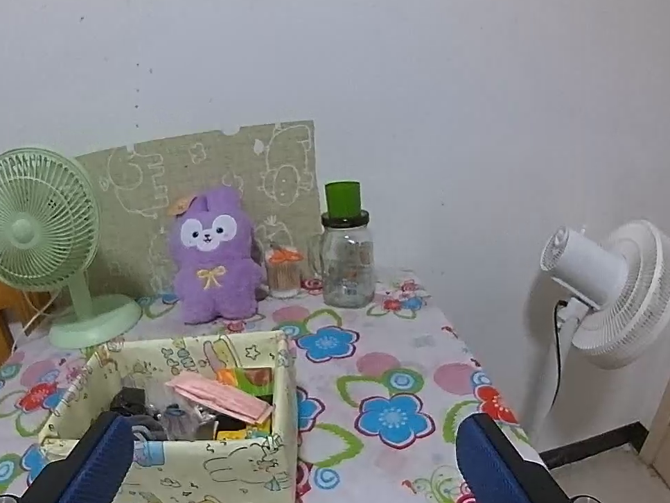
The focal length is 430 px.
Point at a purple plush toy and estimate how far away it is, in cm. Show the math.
Position in the image: (218, 276)
Edges: (173, 259), (250, 250)
Apparent span = sqrt((250 - 173)^2 + (259 - 250)^2) = 78 px
Real span: about 12.4 cm
Distance from the camera = focal length * real span / apparent span = 430 * 12.4 / 78 = 68.4 cm
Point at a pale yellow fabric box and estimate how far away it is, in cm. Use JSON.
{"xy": [245, 479], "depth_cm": 28.3}
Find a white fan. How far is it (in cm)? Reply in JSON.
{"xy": [622, 282], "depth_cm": 58.7}
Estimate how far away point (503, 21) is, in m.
0.598
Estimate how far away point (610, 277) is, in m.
0.596
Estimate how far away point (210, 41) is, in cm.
61.0
